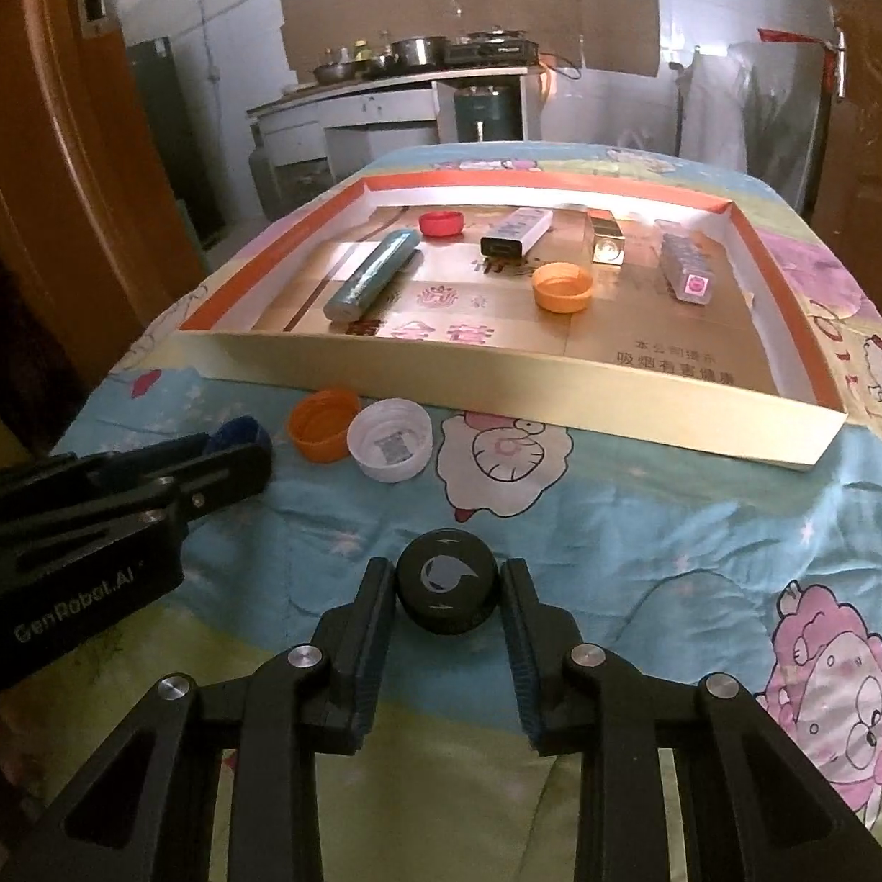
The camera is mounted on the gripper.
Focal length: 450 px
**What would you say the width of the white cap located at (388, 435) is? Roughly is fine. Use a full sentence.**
From the image, the width of the white cap located at (388, 435) is estimated at 31 millimeters.

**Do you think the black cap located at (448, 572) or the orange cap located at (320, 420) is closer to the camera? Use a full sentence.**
Of the black cap located at (448, 572) and the orange cap located at (320, 420), the lower depth value goes to the black cap.

